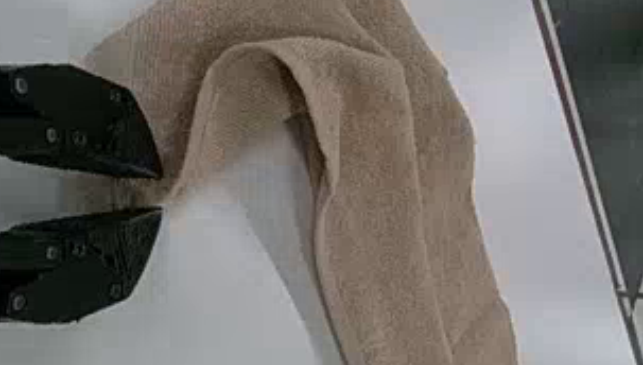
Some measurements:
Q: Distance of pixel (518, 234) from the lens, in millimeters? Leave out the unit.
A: 448
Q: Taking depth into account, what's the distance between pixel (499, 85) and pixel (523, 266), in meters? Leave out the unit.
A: 0.177
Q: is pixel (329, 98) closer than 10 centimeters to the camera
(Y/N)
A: N
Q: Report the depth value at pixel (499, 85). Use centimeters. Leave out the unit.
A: 44.5
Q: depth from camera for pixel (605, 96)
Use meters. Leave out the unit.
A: 3.341
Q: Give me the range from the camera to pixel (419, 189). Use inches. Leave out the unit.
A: 12.8
